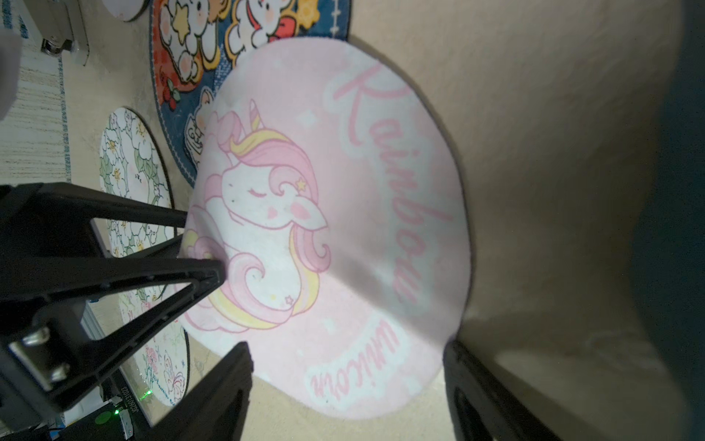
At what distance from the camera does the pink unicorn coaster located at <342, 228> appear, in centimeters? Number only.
11.3

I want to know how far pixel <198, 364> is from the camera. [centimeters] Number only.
22.8

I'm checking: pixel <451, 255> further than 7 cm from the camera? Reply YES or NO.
YES.

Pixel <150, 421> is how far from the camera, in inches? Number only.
13.0

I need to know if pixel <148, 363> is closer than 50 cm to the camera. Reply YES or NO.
YES.

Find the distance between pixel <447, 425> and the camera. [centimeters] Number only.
10.6

